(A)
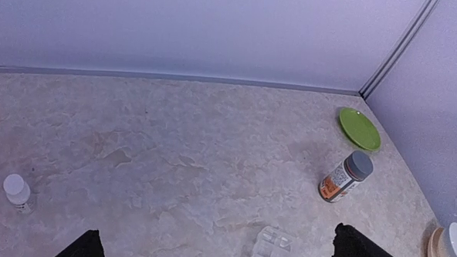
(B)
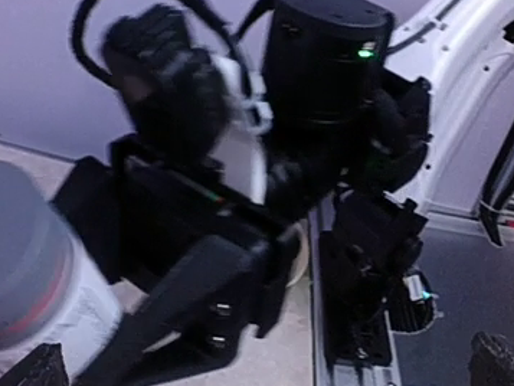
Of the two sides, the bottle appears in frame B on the left.
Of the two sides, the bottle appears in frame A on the left.
